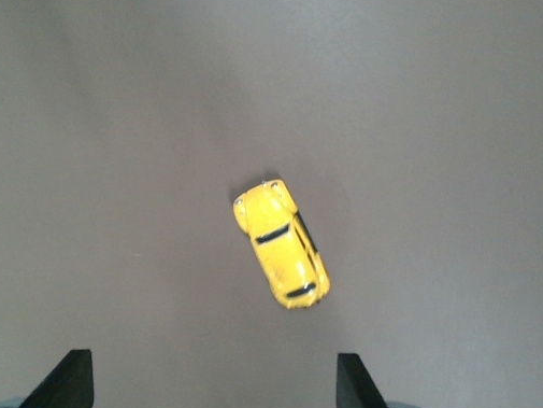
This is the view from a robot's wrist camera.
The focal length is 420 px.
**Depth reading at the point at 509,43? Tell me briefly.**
Estimated at 31.6 cm.

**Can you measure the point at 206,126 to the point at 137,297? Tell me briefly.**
~16.3 cm

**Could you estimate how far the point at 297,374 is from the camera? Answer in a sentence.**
Its depth is about 36.2 cm.

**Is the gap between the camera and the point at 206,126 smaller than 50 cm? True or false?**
True

